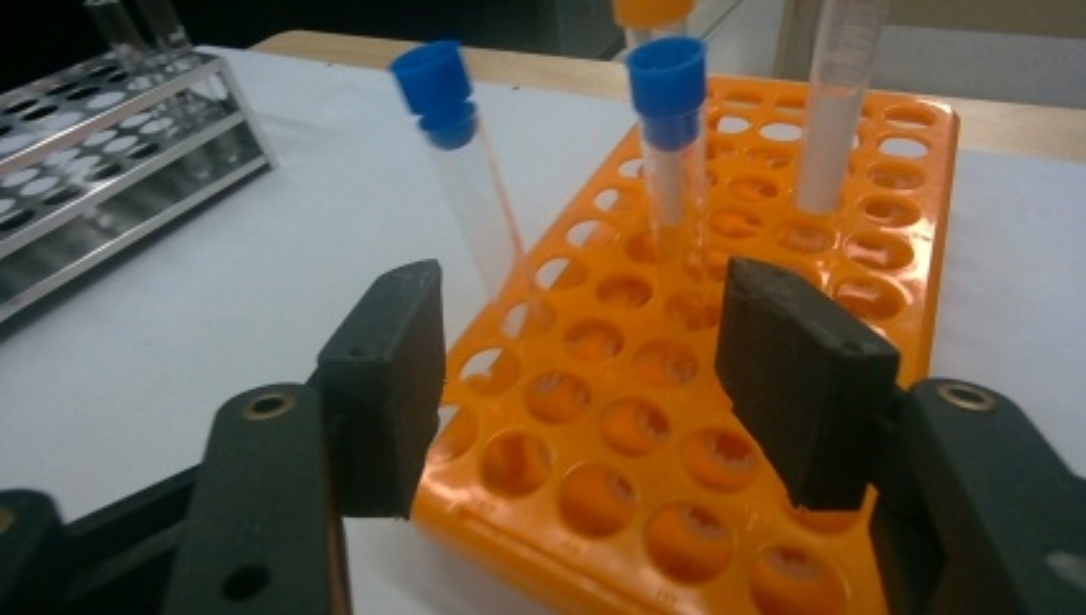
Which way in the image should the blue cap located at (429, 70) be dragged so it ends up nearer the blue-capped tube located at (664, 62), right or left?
right
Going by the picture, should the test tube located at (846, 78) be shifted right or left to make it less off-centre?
left
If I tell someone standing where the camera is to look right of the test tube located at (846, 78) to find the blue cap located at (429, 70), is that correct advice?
no
